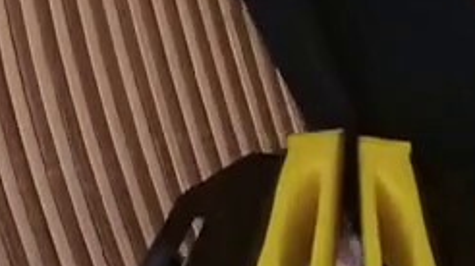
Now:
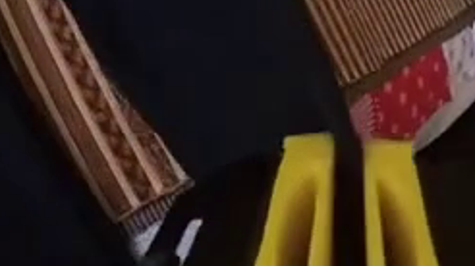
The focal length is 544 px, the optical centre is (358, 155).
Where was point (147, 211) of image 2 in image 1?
hidden
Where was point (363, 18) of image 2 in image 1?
out of view
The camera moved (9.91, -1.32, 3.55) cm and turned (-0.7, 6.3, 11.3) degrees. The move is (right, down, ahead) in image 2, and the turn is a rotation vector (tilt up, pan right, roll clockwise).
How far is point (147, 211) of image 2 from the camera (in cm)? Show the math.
In image 1: hidden, so can't triangulate
Depth by eye ≈ 24.1 cm
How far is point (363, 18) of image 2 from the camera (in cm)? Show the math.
In image 1: out of view, so can't triangulate
Depth by eye ≈ 41.4 cm
